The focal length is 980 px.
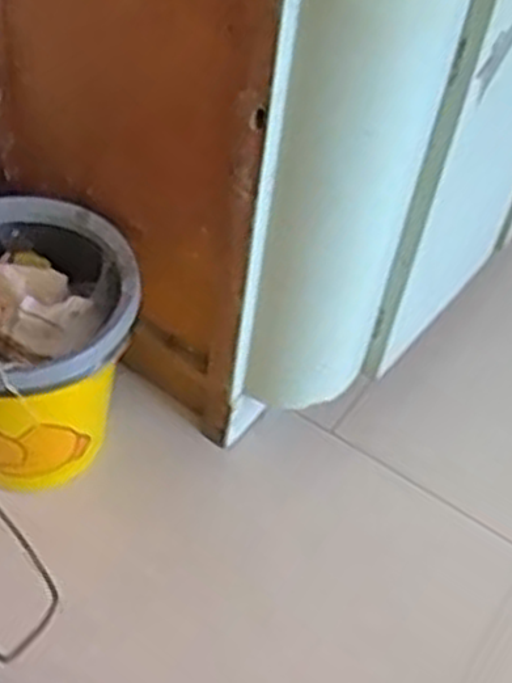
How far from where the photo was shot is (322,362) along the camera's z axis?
3.641 ft

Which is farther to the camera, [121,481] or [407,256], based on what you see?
[121,481]

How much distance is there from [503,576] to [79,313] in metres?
0.580

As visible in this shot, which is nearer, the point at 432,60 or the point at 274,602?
the point at 432,60

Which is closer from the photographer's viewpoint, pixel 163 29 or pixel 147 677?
pixel 163 29

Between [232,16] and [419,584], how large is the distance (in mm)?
694

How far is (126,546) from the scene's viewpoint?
1.149 metres

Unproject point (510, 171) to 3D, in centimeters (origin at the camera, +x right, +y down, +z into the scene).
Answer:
(30.0, -20.3, 117.0)

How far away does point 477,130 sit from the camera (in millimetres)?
1007

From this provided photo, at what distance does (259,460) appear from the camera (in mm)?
1229

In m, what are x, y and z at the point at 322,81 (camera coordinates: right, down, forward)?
(0.058, -0.225, 0.840)

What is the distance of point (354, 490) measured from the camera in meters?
1.227

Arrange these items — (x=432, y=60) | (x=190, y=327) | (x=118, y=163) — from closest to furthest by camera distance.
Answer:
(x=432, y=60) < (x=118, y=163) < (x=190, y=327)

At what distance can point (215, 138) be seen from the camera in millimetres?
918

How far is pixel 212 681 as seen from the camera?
1079mm

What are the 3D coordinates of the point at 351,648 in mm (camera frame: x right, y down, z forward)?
(104, 339, 1122)

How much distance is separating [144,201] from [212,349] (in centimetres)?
19.8

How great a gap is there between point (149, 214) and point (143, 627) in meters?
0.457

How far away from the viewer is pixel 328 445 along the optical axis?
1.257m

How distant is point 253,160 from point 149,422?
445 mm

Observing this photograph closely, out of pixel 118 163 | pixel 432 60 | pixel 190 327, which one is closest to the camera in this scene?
pixel 432 60

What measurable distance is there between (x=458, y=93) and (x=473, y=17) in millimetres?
92

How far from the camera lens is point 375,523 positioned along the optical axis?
1.207 meters
